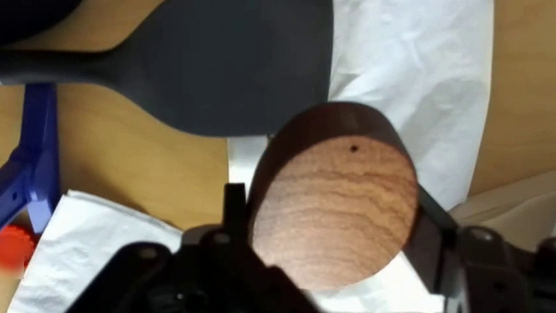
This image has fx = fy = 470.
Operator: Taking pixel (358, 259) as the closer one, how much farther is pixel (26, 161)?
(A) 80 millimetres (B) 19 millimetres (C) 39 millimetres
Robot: A
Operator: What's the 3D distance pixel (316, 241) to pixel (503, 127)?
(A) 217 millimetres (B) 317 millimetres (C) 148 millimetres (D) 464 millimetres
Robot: A
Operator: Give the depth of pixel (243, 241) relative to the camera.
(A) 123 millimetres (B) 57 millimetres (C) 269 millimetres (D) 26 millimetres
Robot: A
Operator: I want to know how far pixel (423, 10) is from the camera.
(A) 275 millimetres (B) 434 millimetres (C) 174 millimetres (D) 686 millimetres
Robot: A
